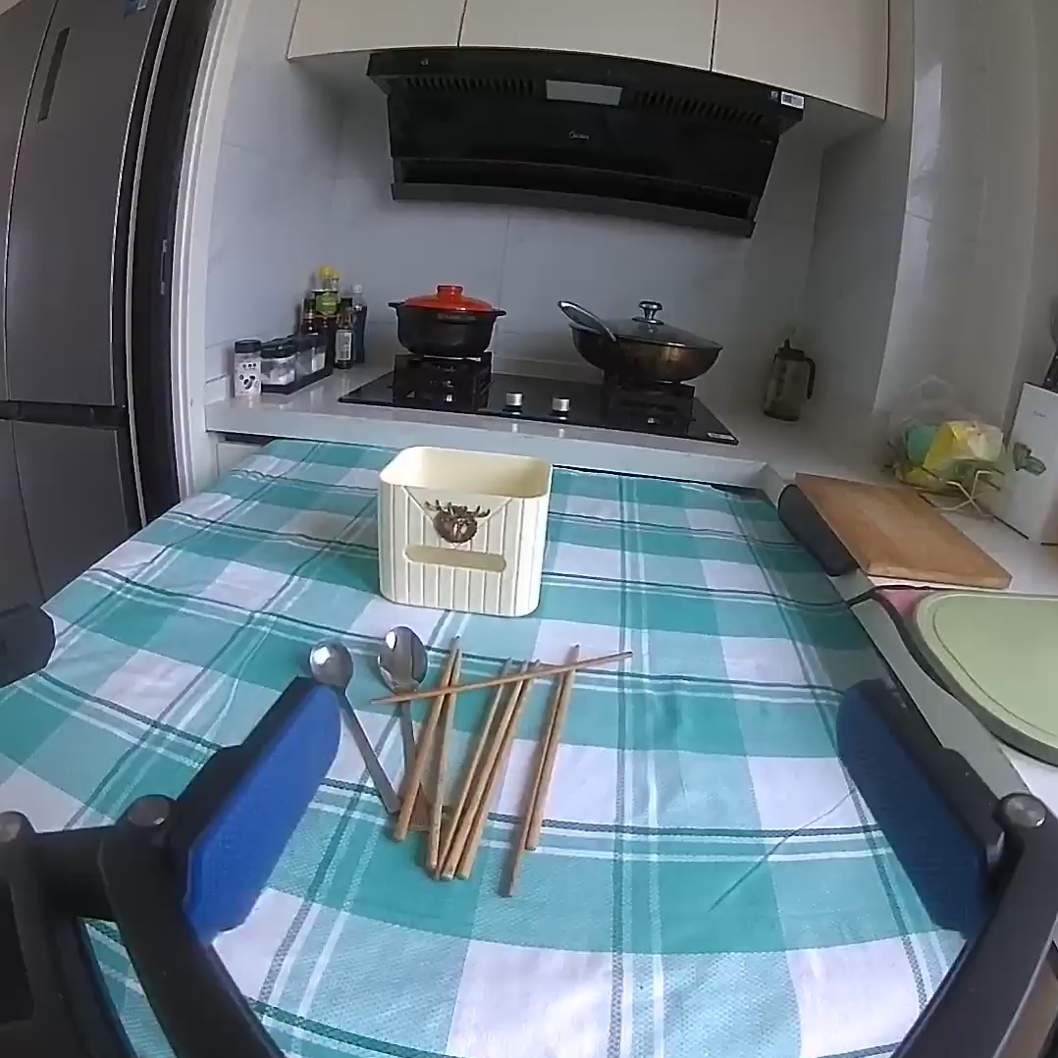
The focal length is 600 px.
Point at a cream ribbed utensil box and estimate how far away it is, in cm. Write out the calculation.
Pixel: (462, 521)
Edge pixels: (377, 522), (544, 539)
Apparent span = sqrt((544 - 377)^2 + (539 - 522)^2) = 168 px
True span: about 15.9 cm
Distance = focal length * true span / apparent span = 600 * 15.9 / 168 = 56.8 cm
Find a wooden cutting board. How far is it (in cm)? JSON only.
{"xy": [888, 526], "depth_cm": 71.2}
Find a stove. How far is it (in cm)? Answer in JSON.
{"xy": [451, 385], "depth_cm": 120.7}
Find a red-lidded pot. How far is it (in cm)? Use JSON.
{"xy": [441, 322], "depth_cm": 115.3}
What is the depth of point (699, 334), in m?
1.494
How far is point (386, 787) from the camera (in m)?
0.354
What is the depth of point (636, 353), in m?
1.125
